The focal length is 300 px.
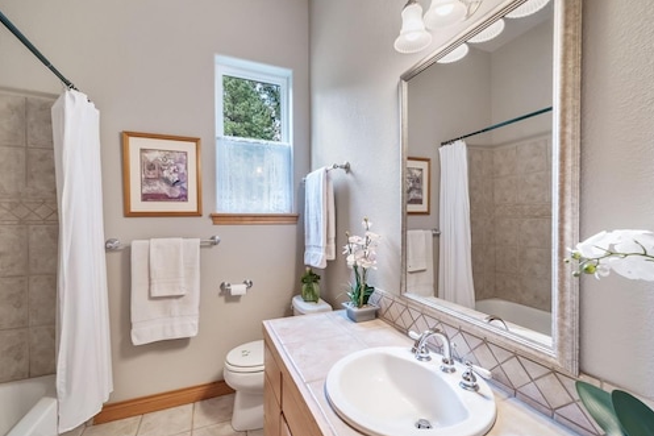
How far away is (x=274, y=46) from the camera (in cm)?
225

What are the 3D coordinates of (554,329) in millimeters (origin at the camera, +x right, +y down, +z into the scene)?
(537, 261, 668)

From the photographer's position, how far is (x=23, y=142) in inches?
70.3

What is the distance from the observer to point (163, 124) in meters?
2.00

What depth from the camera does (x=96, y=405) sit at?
1708 millimetres

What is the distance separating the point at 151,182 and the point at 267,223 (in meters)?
0.77

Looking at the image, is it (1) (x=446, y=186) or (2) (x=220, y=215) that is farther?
(2) (x=220, y=215)

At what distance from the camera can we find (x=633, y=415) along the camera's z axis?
0.43m

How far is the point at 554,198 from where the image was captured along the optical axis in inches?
26.2

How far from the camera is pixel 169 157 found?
6.56ft

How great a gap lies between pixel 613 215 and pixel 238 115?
2227mm

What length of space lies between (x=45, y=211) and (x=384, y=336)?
2.01 m

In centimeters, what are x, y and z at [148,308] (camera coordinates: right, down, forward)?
(-108, 55, 192)

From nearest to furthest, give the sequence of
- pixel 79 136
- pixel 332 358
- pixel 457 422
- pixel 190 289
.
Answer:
pixel 457 422 < pixel 332 358 < pixel 79 136 < pixel 190 289

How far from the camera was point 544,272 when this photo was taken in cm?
73

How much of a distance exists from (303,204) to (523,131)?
5.61 ft

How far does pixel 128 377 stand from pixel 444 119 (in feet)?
7.57

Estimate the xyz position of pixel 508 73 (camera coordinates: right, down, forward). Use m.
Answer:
(0.53, -0.42, 0.82)

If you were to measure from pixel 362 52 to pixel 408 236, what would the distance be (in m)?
1.03

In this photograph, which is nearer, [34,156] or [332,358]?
[332,358]

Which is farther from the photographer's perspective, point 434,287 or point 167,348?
point 167,348

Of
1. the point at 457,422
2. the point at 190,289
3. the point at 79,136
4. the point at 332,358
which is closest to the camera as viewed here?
the point at 457,422

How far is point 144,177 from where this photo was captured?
6.43 ft
